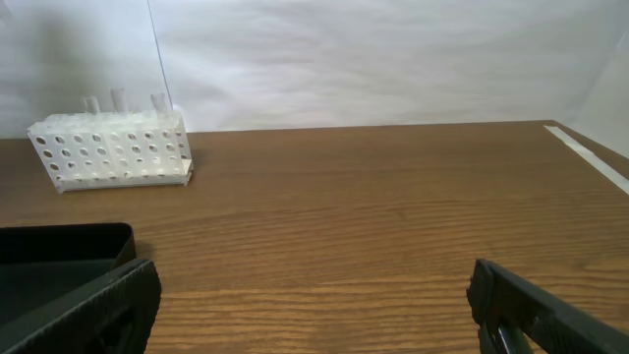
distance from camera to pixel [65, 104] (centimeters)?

56.7

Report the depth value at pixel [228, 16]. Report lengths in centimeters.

51.4

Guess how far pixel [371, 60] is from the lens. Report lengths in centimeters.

56.9

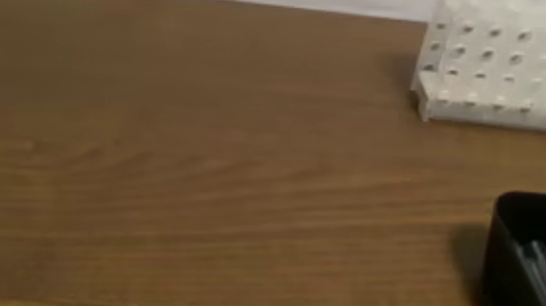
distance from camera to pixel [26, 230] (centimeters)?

33.9

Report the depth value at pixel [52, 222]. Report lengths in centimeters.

34.6

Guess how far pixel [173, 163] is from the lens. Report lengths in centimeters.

40.3

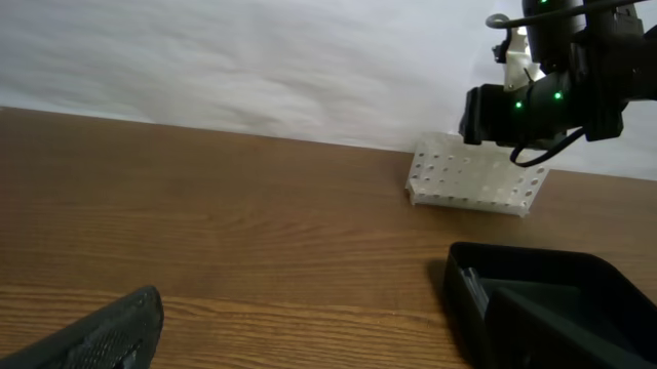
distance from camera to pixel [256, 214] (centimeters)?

41.4

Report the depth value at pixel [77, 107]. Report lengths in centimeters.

59.6

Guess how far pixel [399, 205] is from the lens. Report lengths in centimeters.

47.9

